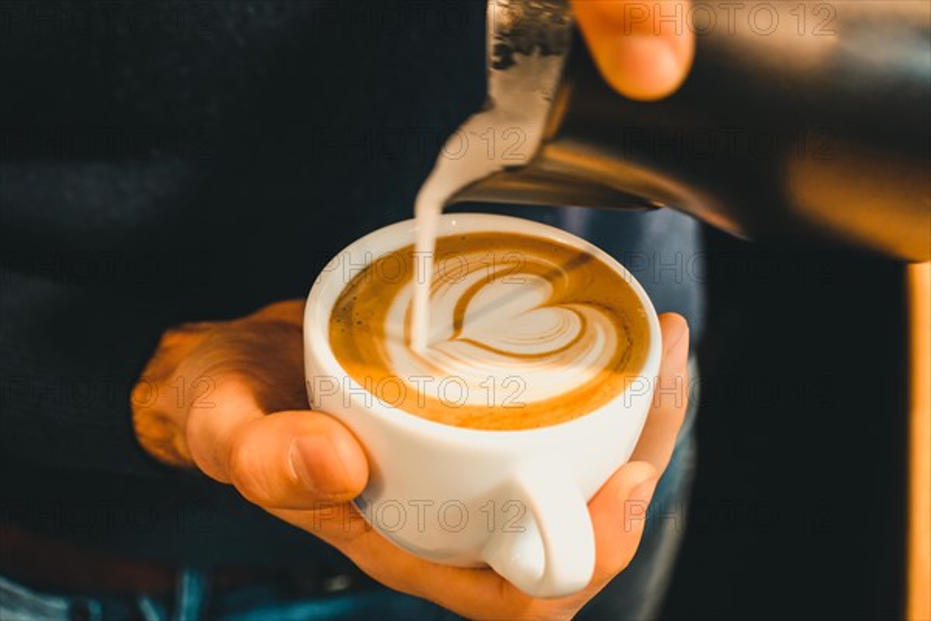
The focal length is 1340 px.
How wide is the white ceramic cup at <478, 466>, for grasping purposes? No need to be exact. Around 9 cm, I'd say.
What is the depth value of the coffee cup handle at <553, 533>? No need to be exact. About 33 cm.
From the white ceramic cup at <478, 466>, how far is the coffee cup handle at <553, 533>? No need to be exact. That's roughly 3 cm.
